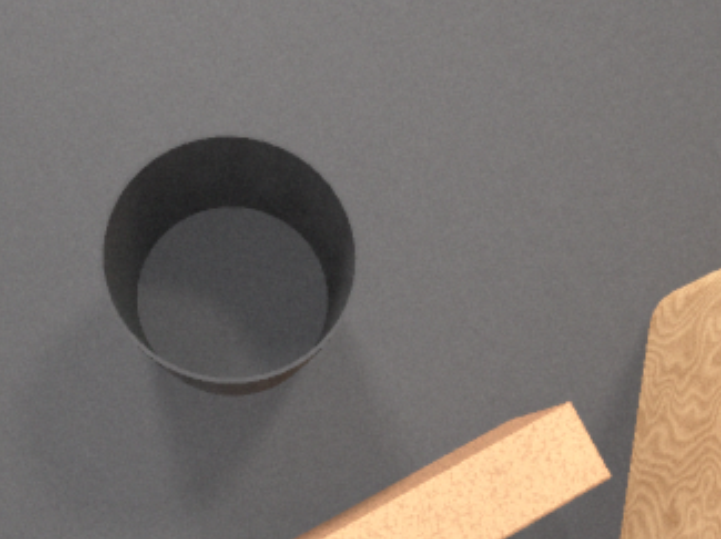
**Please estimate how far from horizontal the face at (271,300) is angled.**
0°.

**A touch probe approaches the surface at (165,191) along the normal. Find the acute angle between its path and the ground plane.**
3°.

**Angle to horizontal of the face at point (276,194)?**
87°.

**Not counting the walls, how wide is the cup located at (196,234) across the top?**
6.0 centimeters.

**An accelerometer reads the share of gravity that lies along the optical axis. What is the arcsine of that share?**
75°.

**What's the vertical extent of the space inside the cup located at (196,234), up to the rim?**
5.0 centimeters.

